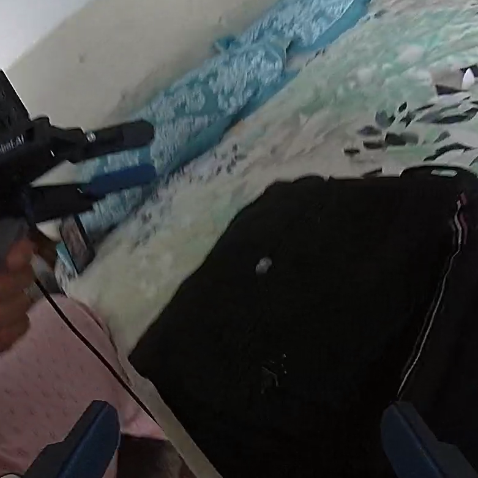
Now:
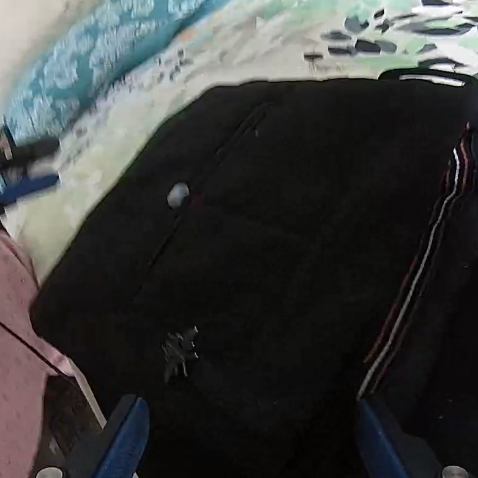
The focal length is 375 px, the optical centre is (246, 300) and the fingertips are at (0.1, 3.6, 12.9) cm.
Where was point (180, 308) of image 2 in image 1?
[259, 351]
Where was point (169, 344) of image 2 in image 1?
[253, 379]
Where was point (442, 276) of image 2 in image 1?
[449, 309]
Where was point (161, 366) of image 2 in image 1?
[246, 397]
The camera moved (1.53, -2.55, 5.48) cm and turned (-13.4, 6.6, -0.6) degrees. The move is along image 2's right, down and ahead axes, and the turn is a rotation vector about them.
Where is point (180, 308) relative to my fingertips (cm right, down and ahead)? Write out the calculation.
Same point in image 1: (259, 351)
Lens distortion: small
With the camera's turn undone = (259, 351) rotated by (13.4, -6.6, 0.6) degrees = (215, 263)
Shift in y = 263 − 308 = -45 px
Pixels from centre = 263 − 300 = -37 px
Depth = (focal length × move down − pixels from centre × move ahead) / shift = (375 × (-2.55) − (-37) × 5.48) / (-45) = (-956.25 − (-202.76)) / (-45) = -753.49 / (-45) = 16.7 cm
Right of the camera = (x − centre x) × depth / focal length = (180 − 246) × 16.7 / 375 = -2.9 cm
Down from the camera = (y − centre y) × depth / focal length = (308 − 300) × 16.7 / 375 = 0.4 cm
Offset = (right, down, depth) − fingertips = (-2.9, 0.4, 16.7) − (0.1, 3.6, 12.9) = (-3.0, -3.2, 3.8) cm
Is that point where the fingertips would close? no
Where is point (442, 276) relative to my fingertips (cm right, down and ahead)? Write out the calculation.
Same point in image 1: (449, 309)
Lens distortion: too large to triangulate
Estimated depth ≈ 11.1 cm
Right of the camera ≈ 6.4 cm
Down from the camera ≈ -0.8 cm
Offset = (right, down, depth) − fingertips = (6.4, -0.8, 11.1) − (0.1, 3.6, 12.9) = (6.3, -4.4, -1.8) cm
Is that point where the fingertips would close? no
